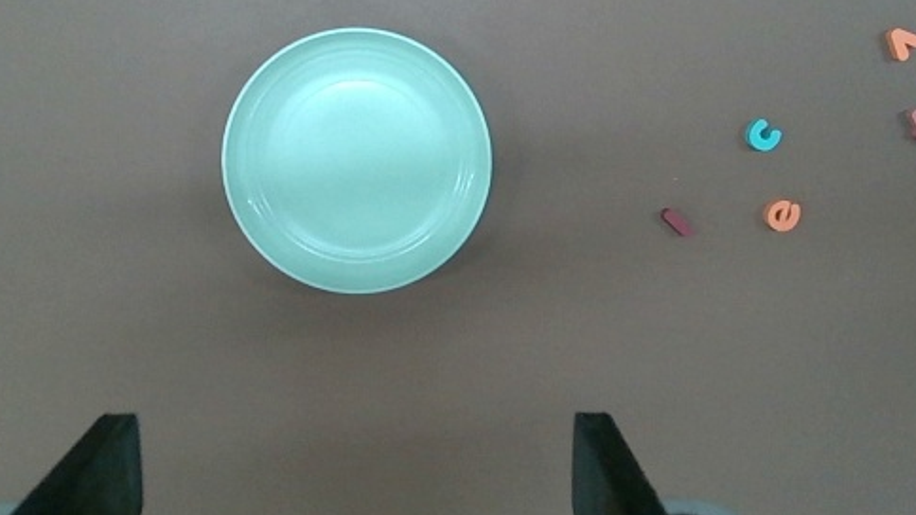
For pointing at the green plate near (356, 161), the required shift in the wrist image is up.
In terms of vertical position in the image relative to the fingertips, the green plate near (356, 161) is further up.
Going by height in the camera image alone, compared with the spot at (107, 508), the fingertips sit higher.
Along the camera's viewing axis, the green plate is 55.8cm out.
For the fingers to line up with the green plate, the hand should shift 2.7cm left.
